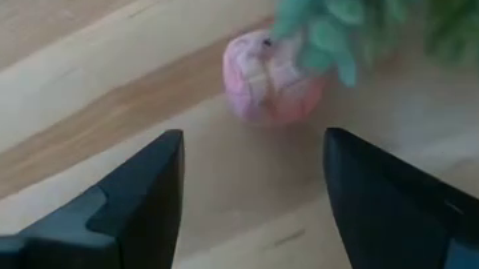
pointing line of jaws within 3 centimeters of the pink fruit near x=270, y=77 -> Yep.
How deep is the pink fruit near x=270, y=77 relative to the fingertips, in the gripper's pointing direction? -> The pink fruit near x=270, y=77: 1.7 centimeters.
